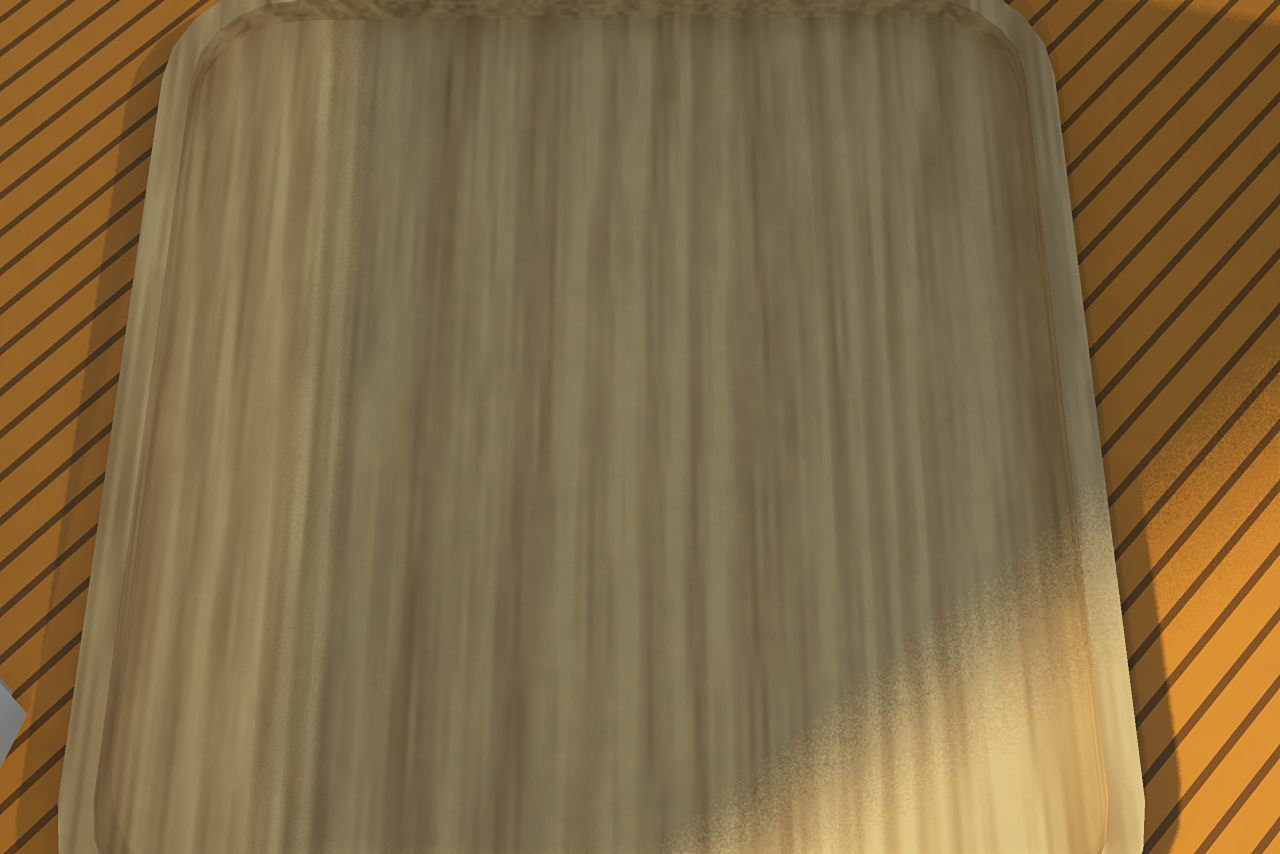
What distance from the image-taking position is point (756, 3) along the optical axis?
0.499 metres

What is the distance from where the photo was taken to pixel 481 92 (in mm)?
494

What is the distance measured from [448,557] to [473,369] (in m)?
0.049

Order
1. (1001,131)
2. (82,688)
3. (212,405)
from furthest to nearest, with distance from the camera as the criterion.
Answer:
1. (1001,131)
2. (212,405)
3. (82,688)

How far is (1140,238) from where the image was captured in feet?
1.559

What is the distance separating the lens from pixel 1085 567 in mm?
422

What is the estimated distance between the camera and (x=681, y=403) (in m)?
0.451

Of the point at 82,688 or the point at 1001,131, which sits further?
the point at 1001,131

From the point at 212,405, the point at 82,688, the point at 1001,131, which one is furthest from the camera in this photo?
the point at 1001,131

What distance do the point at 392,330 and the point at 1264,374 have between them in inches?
8.24

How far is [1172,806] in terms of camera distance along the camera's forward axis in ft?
1.340

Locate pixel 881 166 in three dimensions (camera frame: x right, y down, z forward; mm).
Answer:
(61, -66, 482)

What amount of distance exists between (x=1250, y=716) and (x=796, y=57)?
0.201 metres

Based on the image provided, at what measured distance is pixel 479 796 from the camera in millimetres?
408

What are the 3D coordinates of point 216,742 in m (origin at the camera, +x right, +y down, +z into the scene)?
(-0.092, 0.068, 0.413)

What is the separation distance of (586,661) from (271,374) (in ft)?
0.345

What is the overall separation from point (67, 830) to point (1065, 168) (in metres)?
0.278

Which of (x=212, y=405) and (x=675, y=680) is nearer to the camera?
(x=675, y=680)

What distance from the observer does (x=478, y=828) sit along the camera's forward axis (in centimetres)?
40.4

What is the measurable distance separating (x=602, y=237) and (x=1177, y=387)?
0.143 metres

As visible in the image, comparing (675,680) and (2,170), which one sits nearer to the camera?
(675,680)

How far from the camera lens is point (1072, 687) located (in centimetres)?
41.8

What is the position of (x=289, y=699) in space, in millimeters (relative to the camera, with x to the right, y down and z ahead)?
(-77, 60, 418)
